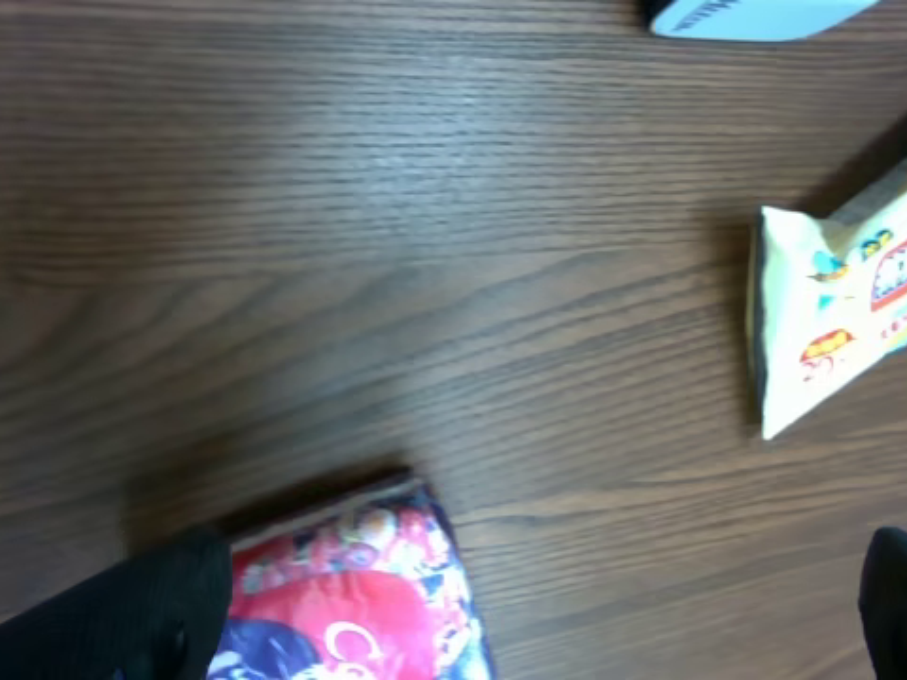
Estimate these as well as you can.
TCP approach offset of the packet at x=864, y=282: 201 millimeters
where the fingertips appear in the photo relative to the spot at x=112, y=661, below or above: above
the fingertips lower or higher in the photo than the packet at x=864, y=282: lower
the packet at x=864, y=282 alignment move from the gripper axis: right 155 millimeters; down 30 millimeters
